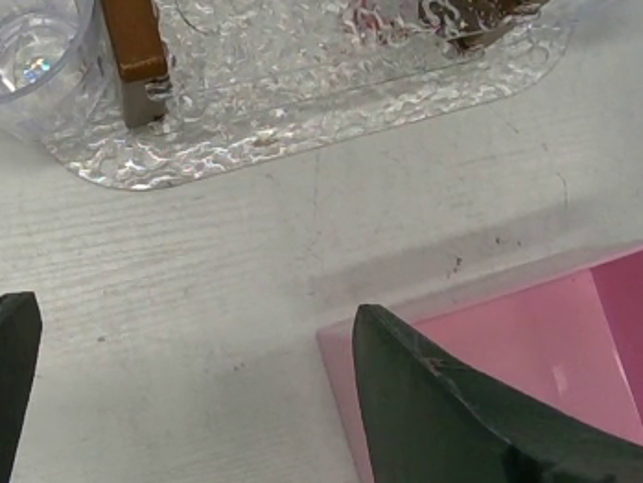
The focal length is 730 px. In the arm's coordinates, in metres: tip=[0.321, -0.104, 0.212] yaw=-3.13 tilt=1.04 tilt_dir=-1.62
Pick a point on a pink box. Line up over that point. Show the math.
Pink box: at (612, 340)
Spot straight below the gripper: (168, 332)
Offset right in the image ≈ 0.221 m
Offset up in the image ≈ -0.001 m
Image right, in the arm's axes = (cos(yaw), sin(yaw)) = (cos(-3.13), sin(-3.13)) = (-1.000, -0.012)
Image up, in the arm's axes = (-sin(yaw), cos(yaw)) = (0.012, -1.000)
Move = offset right × image right + offset up × image up = 0.221 × (-1.000, -0.012) + (-0.001) × (0.012, -1.000) = (-0.221, -0.002) m
New position = tip + move = (0.321, -0.104) + (-0.221, -0.002) = (0.100, -0.106) m
Distance to move = √((-0.221)² + (-0.002)²) = 0.221 m
Lined up before moving (within 0.02 m)? 0.221 ≥ 0.02, so no
